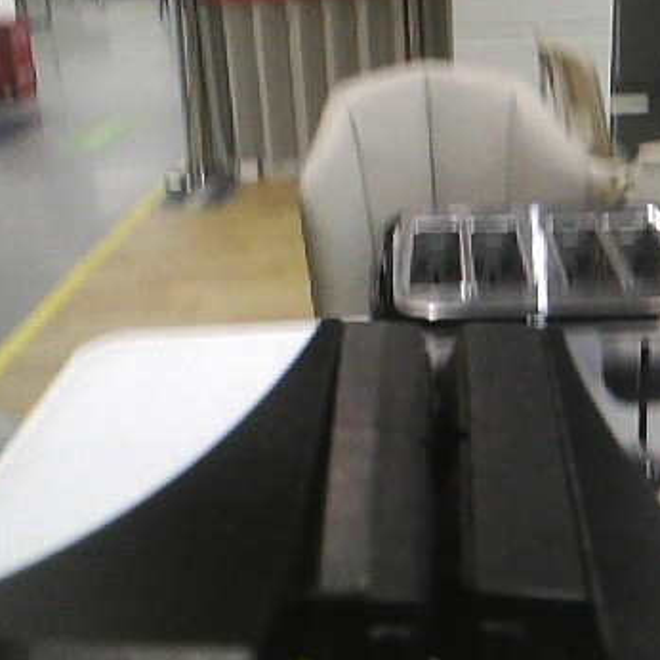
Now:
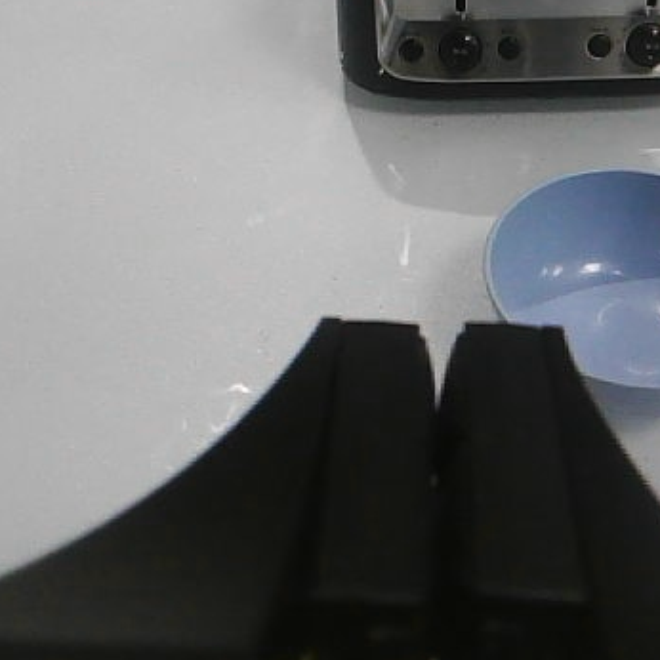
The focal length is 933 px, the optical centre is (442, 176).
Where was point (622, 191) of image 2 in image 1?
hidden
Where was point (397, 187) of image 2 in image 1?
hidden
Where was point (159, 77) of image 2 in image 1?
hidden
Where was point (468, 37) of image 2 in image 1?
hidden
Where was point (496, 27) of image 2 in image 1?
hidden
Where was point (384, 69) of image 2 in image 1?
hidden
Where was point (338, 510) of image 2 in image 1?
on the gripper
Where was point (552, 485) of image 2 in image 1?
on the gripper
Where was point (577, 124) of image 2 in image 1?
hidden
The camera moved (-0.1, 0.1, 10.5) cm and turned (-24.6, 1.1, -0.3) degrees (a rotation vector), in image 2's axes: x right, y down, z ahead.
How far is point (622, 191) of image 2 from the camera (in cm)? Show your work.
Same point in image 1: hidden, so can't triangulate
Depth by eye ≈ 47.6 cm
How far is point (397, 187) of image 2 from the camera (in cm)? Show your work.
Same point in image 1: hidden, so can't triangulate
Depth by eye ≈ 55.2 cm
